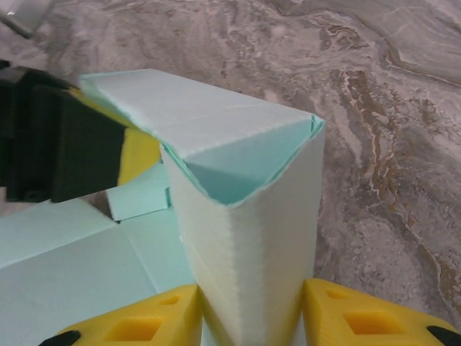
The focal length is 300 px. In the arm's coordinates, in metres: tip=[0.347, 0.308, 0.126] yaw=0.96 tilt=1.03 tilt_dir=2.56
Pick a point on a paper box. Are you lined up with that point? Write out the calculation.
Paper box: pixel (247, 228)
Where the gripper would land if lowered vertically: (251, 296)
Gap right in the image ~ 0.002 m
Gap up in the image ~ 0.005 m
Image right, in the arm's axes = (cos(yaw), sin(yaw)) = (cos(0.96), sin(0.96)) = (0.574, 0.819)
Image up, in the arm's axes = (-sin(yaw), cos(yaw)) = (-0.819, 0.574)
Move = gap right * image right + gap up * image up = 0.002 * (0.574, 0.819) + 0.005 * (-0.819, 0.574) = (-0.003, 0.005) m
New position = tip + move = (0.347, 0.308) + (-0.003, 0.005) = (0.344, 0.313) m
Distance to move = sqrt((-0.003)**2 + 0.005**2) = 0.006 m
Lined up (within 0.02 m)? 0.006 < 0.02, so yes
